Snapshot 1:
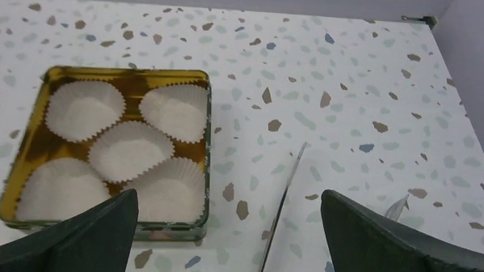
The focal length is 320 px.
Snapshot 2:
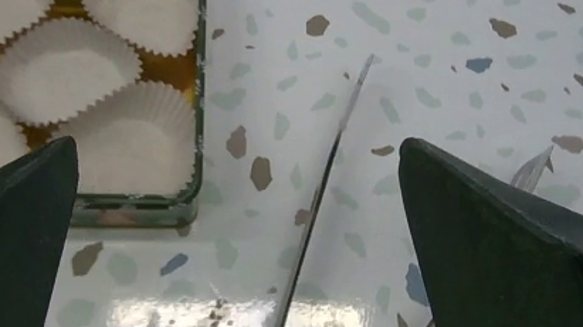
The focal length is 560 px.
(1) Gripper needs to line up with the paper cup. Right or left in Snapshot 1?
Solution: left
